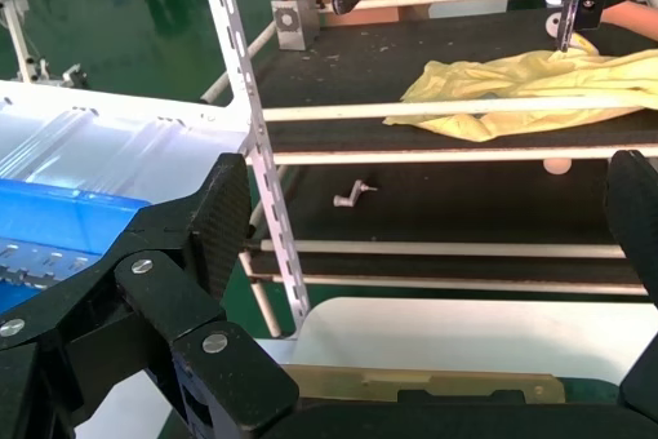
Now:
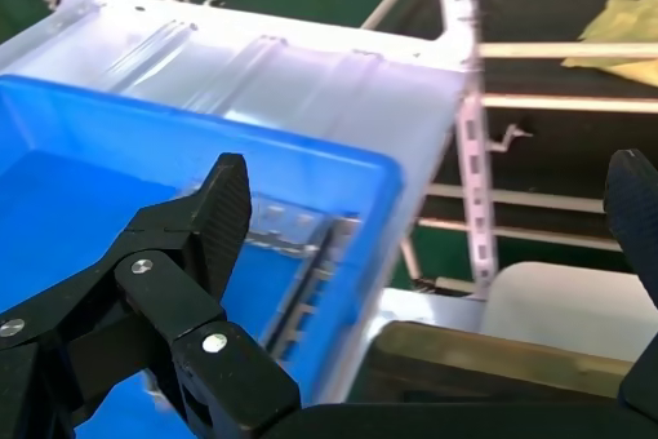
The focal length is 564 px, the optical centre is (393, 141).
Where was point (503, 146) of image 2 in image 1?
[350, 201]
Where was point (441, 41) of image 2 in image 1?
[232, 106]
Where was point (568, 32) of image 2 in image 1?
[392, 95]
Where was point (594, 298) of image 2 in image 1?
[389, 322]
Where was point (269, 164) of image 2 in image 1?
[47, 216]
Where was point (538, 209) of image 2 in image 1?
[381, 256]
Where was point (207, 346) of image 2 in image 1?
on the gripper
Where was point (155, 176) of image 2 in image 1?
out of view
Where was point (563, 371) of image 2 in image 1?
[351, 385]
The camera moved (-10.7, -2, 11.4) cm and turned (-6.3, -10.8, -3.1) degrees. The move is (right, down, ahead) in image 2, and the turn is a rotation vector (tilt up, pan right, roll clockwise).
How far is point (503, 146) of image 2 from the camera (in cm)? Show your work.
In image 1: (350, 201)
Lens distortion: small
Without the rotation = (350, 201) rotated by (6.3, 10.8, 3.1) degrees = (455, 139)
Parallax in x = 455 - 503 = -48 px
Pixels from centre = 455 - 393 = 62 px
Depth = (focal length * move right - pixels from centre * move ahead) / parallax = (564 * (-10.7) - 62 * 11.4) / (-48) = (-6034.8 - 706.8) / (-48) = -6741.6 / (-48) = 140.5 cm
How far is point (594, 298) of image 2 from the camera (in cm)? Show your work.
In image 1: (389, 322)
Lens distortion: small
Without the rotation = (389, 322) rotated by (6.3, 10.8, 3.1) degrees = (487, 260)
Parallax in x = 487 - 594 = -107 px
Pixels from centre = 487 - 393 = 94 px
Depth = (focal length * move right - pixels from centre * move ahead) / parallax = (564 * (-10.7) - 94 * 11.4) / (-107) = (-6034.8 - 1071.6) / (-107) = -7106.4 / (-107) = 66.4 cm
